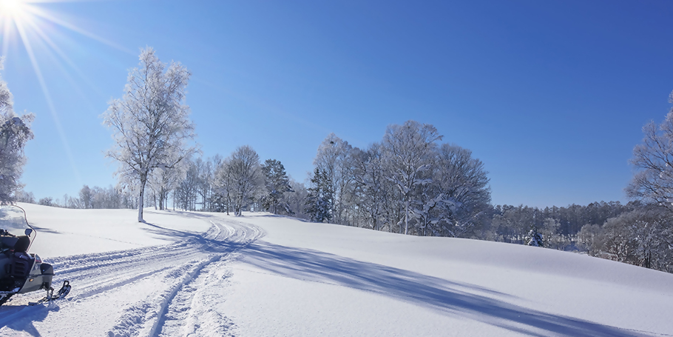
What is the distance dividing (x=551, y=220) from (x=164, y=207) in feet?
221

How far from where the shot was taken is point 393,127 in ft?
97.6

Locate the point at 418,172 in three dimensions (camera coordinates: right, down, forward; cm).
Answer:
(600, 29, 3002)

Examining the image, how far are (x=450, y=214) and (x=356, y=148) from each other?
11.0m

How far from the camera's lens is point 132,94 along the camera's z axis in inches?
802

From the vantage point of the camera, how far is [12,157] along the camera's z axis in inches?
723

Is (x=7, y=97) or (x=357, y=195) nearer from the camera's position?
(x=7, y=97)

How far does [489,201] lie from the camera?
117 feet

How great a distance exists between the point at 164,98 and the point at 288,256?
571 inches

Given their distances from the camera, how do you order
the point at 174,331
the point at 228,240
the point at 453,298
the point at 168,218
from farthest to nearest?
the point at 168,218
the point at 228,240
the point at 453,298
the point at 174,331

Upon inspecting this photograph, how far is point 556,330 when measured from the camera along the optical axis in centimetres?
611

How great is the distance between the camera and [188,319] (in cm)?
441

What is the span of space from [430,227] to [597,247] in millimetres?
19746

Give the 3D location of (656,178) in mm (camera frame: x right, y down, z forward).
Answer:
(14755, 482, 20299)

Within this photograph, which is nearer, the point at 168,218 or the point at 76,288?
the point at 76,288

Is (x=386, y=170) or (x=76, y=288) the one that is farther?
(x=386, y=170)

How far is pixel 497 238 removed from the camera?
194 feet

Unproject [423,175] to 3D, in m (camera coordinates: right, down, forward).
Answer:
(6.49, 0.59, 30.80)

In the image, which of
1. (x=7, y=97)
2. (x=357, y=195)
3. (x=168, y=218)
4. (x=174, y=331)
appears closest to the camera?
(x=174, y=331)

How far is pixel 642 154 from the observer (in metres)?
20.6

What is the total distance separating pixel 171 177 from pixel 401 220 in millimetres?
19820

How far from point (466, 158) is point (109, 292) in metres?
33.7

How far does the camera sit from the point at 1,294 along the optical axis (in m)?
4.20
